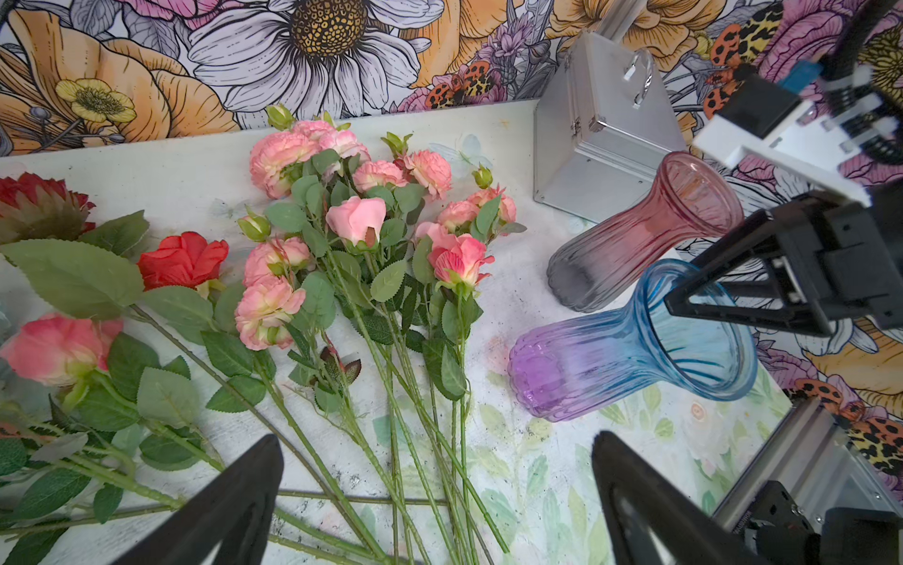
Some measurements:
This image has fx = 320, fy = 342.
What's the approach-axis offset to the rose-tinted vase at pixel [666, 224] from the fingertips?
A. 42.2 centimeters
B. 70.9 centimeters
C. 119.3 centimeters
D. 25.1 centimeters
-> D. 25.1 centimeters
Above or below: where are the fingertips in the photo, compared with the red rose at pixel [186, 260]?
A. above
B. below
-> B. below
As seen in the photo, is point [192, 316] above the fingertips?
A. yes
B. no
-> A. yes
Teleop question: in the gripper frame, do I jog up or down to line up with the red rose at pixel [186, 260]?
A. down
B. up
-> A. down
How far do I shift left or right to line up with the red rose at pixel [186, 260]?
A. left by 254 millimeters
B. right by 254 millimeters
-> A. left by 254 millimeters
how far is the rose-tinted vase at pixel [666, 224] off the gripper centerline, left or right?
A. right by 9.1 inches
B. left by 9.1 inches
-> A. right by 9.1 inches
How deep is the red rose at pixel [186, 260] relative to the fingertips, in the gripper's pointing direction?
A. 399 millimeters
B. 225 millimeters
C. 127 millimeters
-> B. 225 millimeters
